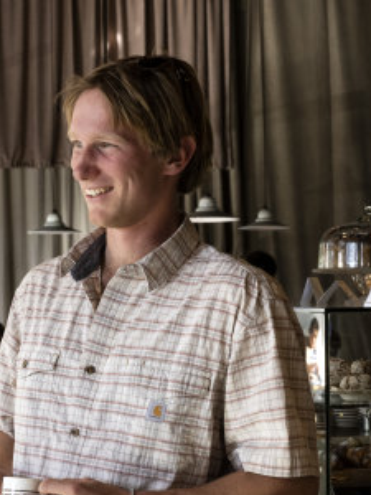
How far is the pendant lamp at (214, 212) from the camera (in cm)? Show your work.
Edge pixels: (189, 218), (239, 219)
Physical size ≈ 39.6 cm
Apparent size = √((239 - 189)² + (219 - 218)²) = 50 px
Focal length ≈ 1070 px
Depth = focal length × physical size / apparent size = 1070 × 39.6 / 50 = 847.4 cm
